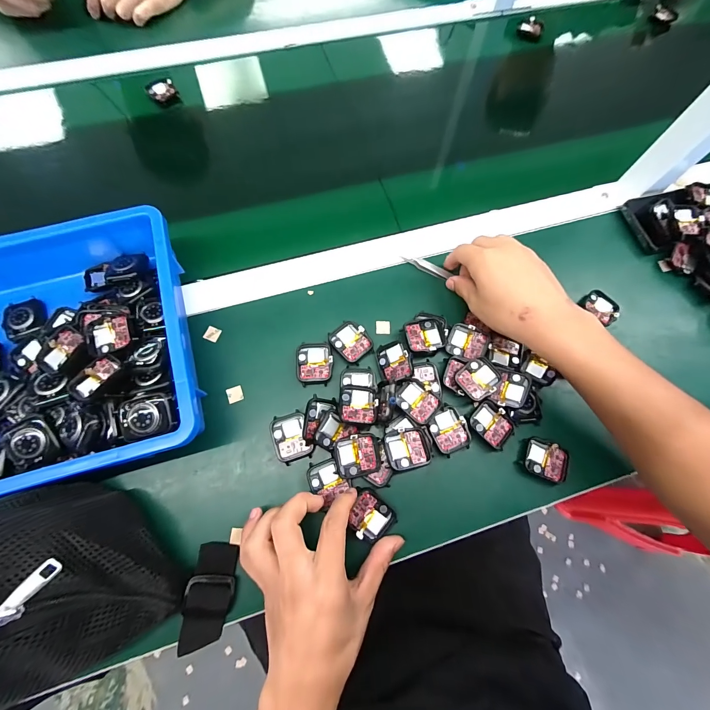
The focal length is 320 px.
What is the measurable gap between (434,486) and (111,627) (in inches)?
11.15

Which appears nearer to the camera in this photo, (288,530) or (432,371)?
(288,530)

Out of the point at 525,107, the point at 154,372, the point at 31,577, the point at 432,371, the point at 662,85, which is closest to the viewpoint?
the point at 31,577

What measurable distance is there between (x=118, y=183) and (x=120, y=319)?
1.185 meters

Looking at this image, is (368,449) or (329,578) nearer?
(329,578)

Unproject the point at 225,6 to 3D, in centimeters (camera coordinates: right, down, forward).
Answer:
(-25.0, -67.2, 61.4)

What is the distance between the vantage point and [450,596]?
0.389m

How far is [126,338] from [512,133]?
1294 millimetres

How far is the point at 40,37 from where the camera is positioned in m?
0.531

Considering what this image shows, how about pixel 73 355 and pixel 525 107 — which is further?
pixel 525 107

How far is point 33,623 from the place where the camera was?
0.209 meters

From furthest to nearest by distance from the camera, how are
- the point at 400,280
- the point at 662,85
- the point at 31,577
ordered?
the point at 662,85 → the point at 400,280 → the point at 31,577

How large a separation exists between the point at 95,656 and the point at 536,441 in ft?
1.356

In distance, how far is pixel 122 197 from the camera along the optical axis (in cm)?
117.2

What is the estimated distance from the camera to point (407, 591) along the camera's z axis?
0.401 metres

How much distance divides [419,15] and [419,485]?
79.2 cm

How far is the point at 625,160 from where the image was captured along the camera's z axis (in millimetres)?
439

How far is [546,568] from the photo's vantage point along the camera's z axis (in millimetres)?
936

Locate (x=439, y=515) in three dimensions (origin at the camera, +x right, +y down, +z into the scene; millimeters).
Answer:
(82, 156, 309)

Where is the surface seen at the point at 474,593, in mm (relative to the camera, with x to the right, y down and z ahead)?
(144, 287, 384)

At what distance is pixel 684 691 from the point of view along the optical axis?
0.792 m

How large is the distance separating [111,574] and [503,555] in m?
0.419

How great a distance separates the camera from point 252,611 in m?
0.288
